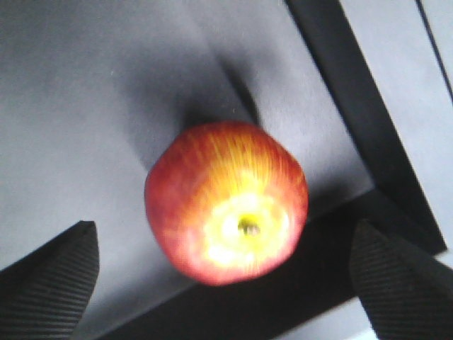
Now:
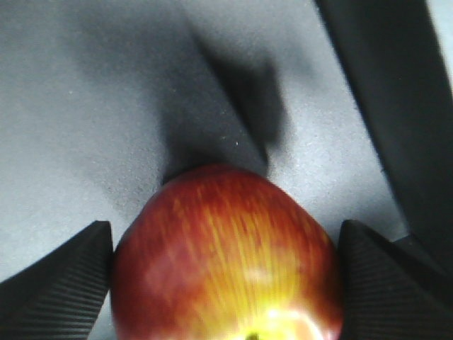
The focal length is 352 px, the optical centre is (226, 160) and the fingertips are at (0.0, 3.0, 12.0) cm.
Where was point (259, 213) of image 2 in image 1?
[244, 134]
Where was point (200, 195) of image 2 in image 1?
[205, 128]
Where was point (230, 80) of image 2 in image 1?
[233, 71]
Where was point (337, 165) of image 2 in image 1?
[312, 127]
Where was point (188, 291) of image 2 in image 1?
[199, 180]
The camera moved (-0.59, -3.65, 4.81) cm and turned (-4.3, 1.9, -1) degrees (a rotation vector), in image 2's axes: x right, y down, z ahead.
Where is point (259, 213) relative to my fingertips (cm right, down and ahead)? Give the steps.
Match in image 1: (244, 134)
Lens distortion: small
With the camera's turn undone = (244, 134) rotated by (4.3, -1.9, 1) degrees = (233, 108)
Shift in y = 108 - 213 = -105 px
Pixels from centre = 108 - 160 = -52 px
Depth = (focal length · move down - pixels from centre · move ahead) / shift = (352 · (-3.65) - (-52) · 4.81) / (-105) = (-1284.8 - (-250.12)) / (-105) = -1034.68 / (-105) = 9.9 cm
Right of the camera = (x - centre x) · depth / focal length = (259 - 226) · 9.9 / 352 = 0.9 cm
Down from the camera = (y - centre y) · depth / focal length = (213 - 160) · 9.9 / 352 = 1.5 cm
Offset = (right, down, depth) - fingertips = (0.9, 1.5, 9.9) - (0.0, 3.0, 12.0) = (0.9, -1.5, -2.1) cm
Between the fingers? no
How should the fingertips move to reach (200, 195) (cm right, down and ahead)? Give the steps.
Match in image 1: (205, 128)
Lens distortion: small
With the camera's turn undone = (205, 128) rotated by (4.3, -1.9, 1) degrees = (194, 101)
Shift in y = 101 - 195 = -94 px
Pixels from centre = 101 - 160 = -59 px
Depth = (focal length · move down - pixels from centre · move ahead) / shift = (352 · (-3.65) - (-59) · 4.81) / (-94) = (-1284.8 - (-283.79)) / (-94) = -1001.01 / (-94) = 10.6 cm
Right of the camera = (x - centre x) · depth / focal length = (200 - 226) · 10.6 / 352 = -0.8 cm
Down from the camera = (y - centre y) · depth / focal length = (195 - 160) · 10.6 / 352 = 1.1 cm
Offset = (right, down, depth) - fingertips = (-0.8, 1.1, 10.6) - (0.0, 3.0, 12.0) = (-0.8, -1.9, -1.4) cm
Between the fingers? no
